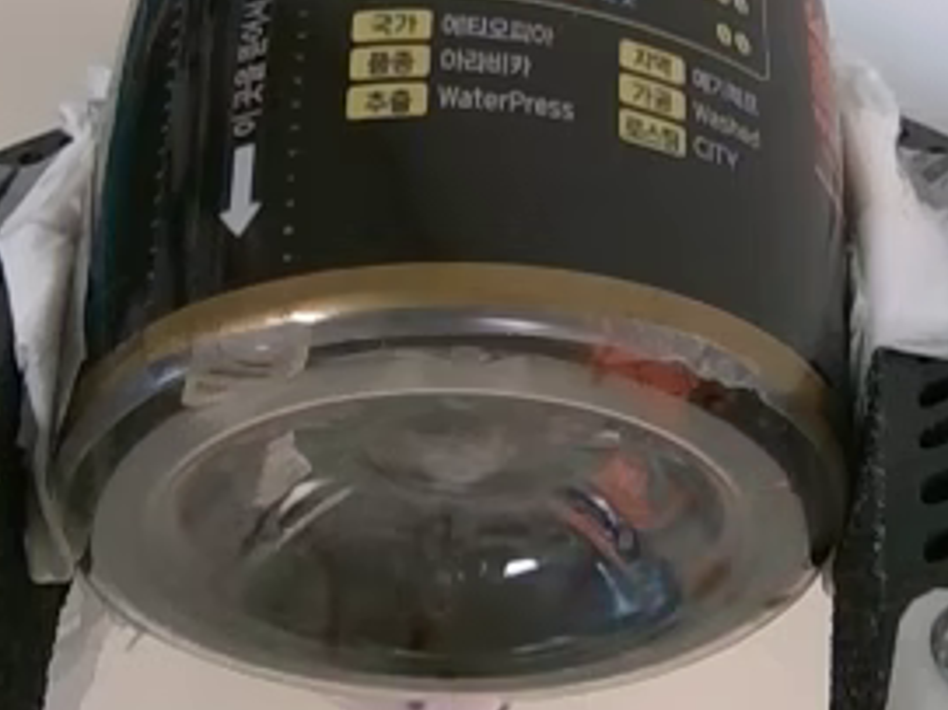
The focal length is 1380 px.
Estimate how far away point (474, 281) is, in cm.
8.2
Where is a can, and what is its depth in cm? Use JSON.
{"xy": [467, 323], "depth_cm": 8.1}
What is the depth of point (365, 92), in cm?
8.9
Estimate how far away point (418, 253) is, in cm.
8.2
